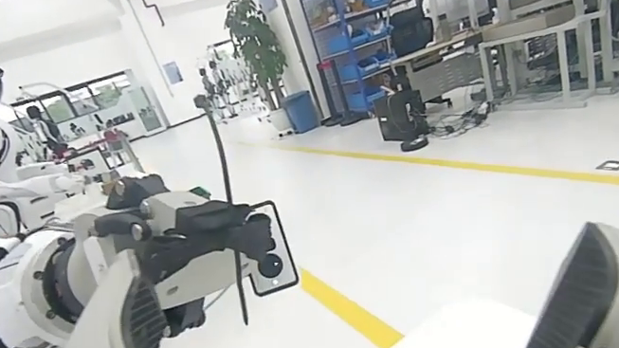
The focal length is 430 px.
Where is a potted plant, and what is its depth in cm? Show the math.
Location: (253, 37)
Endpoints: (233, 0), (283, 96)
Apparent size = √((283 − 233)² + (96 − 0)²) = 108 px
Real size ≈ 128.7 cm
Distance from the camera = focal length × real size ÷ apparent size = 430 × 128.7 ÷ 108 = 512.4 cm
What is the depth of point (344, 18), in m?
4.803
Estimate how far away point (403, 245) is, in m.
2.219
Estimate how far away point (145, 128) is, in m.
6.445
